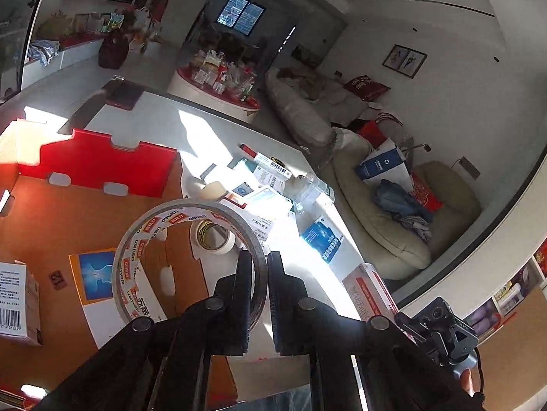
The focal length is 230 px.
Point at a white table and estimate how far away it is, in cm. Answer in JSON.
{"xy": [199, 131], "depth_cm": 56.9}
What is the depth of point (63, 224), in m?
0.215
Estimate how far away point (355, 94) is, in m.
2.783
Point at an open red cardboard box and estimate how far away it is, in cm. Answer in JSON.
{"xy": [99, 162], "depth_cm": 25.8}
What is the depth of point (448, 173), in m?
1.449
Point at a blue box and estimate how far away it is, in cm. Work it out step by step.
Pixel: (323, 238)
Edge pixels: (310, 225), (337, 252)
Size in the image = sqrt((337 - 310)^2 + (252 - 225)^2) = 38 px
Real size ≈ 7.8 cm
Depth = focal length * real size / size in the image = 230 * 7.8 / 38 = 47.2 cm
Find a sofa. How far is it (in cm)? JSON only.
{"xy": [394, 215], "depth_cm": 112.6}
